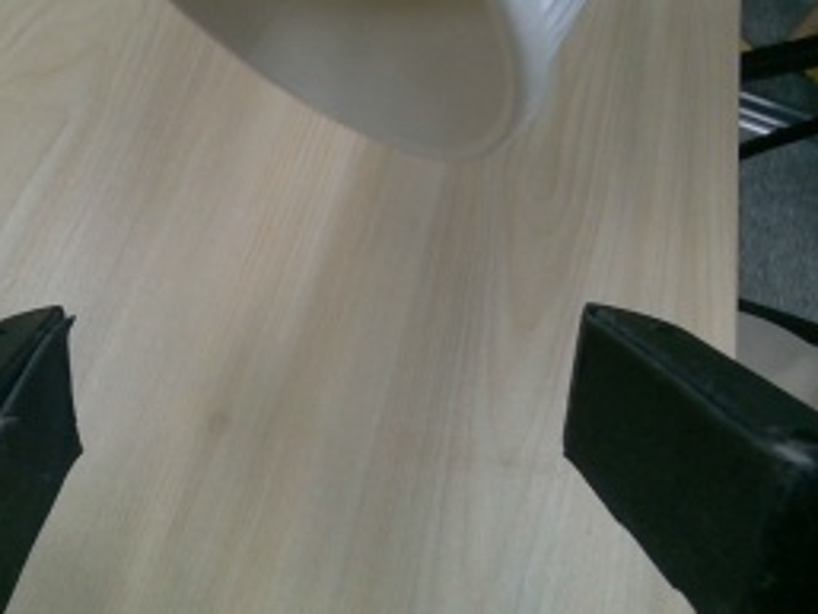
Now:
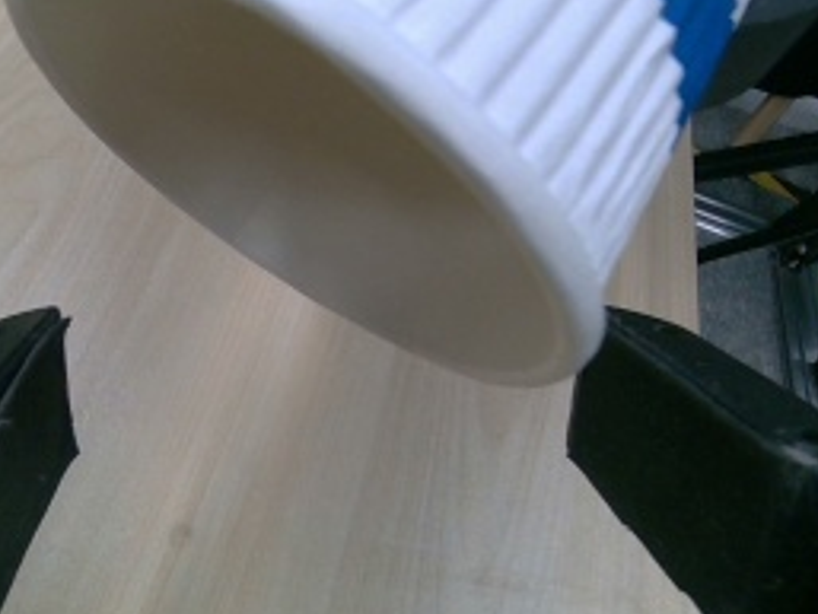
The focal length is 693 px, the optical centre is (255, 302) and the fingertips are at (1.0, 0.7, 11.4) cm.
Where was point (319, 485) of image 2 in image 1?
[352, 374]
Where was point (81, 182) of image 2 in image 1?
[108, 88]
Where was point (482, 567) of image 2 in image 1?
[510, 450]
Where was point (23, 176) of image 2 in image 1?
[51, 84]
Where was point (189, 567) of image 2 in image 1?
[228, 452]
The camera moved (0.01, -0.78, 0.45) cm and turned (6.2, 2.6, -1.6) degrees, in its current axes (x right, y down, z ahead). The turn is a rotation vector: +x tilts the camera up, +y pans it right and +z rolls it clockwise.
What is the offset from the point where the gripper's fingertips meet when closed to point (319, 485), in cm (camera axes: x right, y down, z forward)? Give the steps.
Same point in image 1: (352, 374)
Lens distortion: small
Without the rotation = (352, 374) rotated by (-6.2, -2.6, 1.6) degrees = (318, 453)
Shift in y = 453 - 485 = -32 px
Pixels from centre = 453 - 302 = 151 px
Depth = (focal length * move down - pixels from centre * move ahead) / shift = (693 * (-0.78) - 151 * 0.45) / (-32) = (-540.54 - 67.95) / (-32) = -608.49 / (-32) = 19.0 cm
Right of the camera = (x - centre x) * depth / focal length = (319 - 255) * 19.0 / 693 = 1.8 cm
Down from the camera = (y - centre y) * depth / focal length = (485 - 302) * 19.0 / 693 = 5.0 cm
Offset = (right, down, depth) - fingertips = (1.8, 5.0, 19.0) - (1.0, 0.7, 11.4) = (0.8, 4.3, 7.6) cm
Between the fingers? no
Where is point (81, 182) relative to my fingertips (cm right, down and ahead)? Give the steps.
Same point in image 1: (108, 88)
Lens distortion: small
Without the rotation = (108, 88) rotated by (-6.2, -2.6, 1.6) degrees = (84, 162)
Shift in y = 162 - 182 = -20 px
Pixels from centre = 162 - 302 = -140 px
Depth = (focal length * move down - pixels from centre * move ahead) / shift = (693 * (-0.78) - (-140) * 0.45) / (-20) = (-540.54 - (-63)) / (-20) = -477.54 / (-20) = 23.9 cm
Right of the camera = (x - centre x) * depth / focal length = (81 - 255) * 23.9 / 693 = -6.0 cm
Down from the camera = (y - centre y) * depth / focal length = (182 - 302) * 23.9 / 693 = -4.1 cm
Offset = (right, down, depth) - fingertips = (-6.0, -4.1, 23.9) - (1.0, 0.7, 11.4) = (-7.0, -4.8, 12.5) cm
Between the fingers? no
